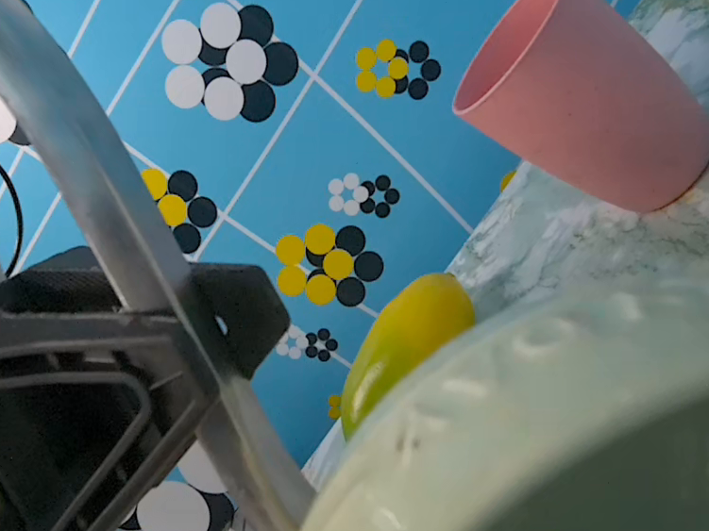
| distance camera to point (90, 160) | 4.5 inches |
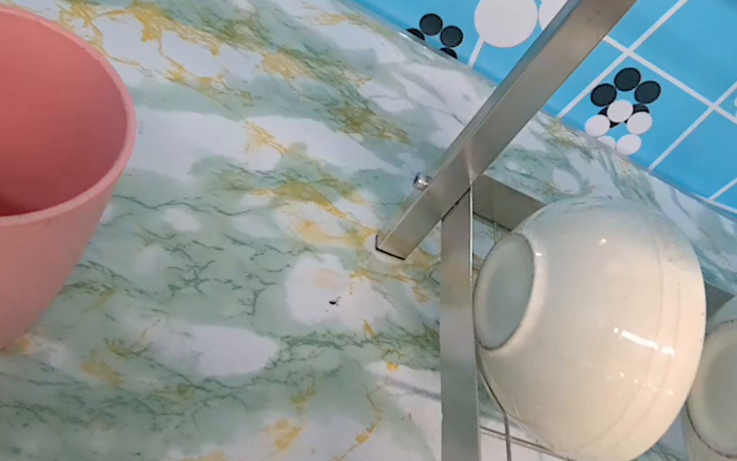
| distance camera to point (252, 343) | 12.5 inches |
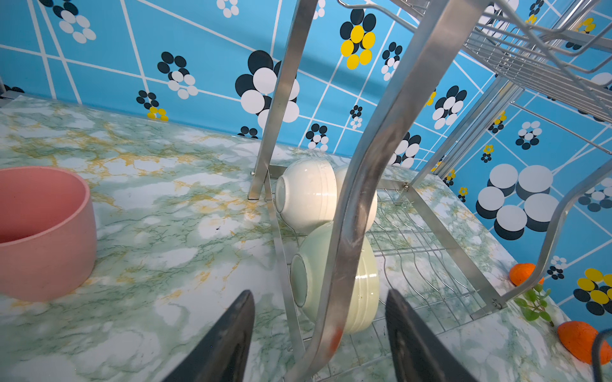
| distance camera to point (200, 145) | 18.0 inches |
